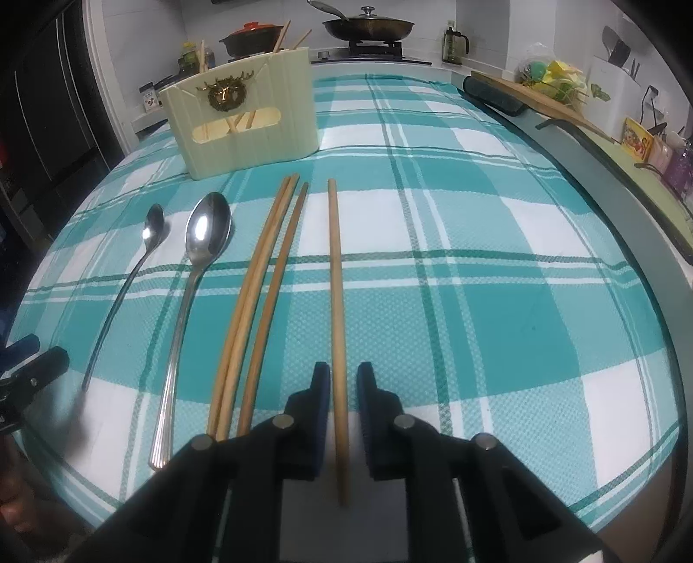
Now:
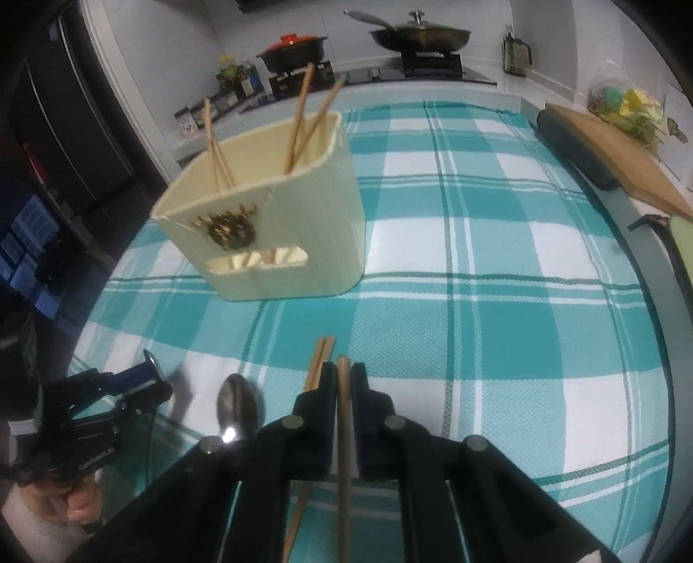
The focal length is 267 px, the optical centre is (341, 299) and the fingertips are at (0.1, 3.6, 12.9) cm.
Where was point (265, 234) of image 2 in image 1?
[253, 96]
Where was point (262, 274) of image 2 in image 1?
[240, 136]
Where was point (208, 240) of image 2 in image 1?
[205, 104]
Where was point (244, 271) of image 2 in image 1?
[225, 137]
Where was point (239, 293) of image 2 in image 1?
[213, 165]
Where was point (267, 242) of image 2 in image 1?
[252, 103]
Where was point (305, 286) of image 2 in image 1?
[273, 149]
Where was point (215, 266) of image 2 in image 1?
[201, 134]
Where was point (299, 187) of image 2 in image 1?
[288, 60]
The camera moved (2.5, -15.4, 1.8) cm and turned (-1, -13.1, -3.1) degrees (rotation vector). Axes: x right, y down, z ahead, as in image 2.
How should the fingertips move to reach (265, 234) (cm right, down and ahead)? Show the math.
In image 1: (253, 96)
Lens distortion: too large to triangulate
Depth ≈ 17.9 cm
Right of the camera ≈ -5.4 cm
Down from the camera ≈ -4.6 cm
From the fingertips = (right, down, depth) − fingertips = (-5.4, -4.6, 17.9) − (0.1, 3.6, 12.9) = (-5.5, -8.2, 5.0) cm
Would the fingertips close on that exact spot? no
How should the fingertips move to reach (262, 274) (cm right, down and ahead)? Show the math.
In image 1: (240, 136)
Lens distortion: too large to triangulate
Depth ≈ 22.1 cm
Right of the camera ≈ -6.8 cm
Down from the camera ≈ -2.2 cm
From the fingertips = (right, down, depth) − fingertips = (-6.8, -2.2, 22.1) − (0.1, 3.6, 12.9) = (-6.9, -5.8, 9.2) cm
Would the fingertips close on that exact spot? no
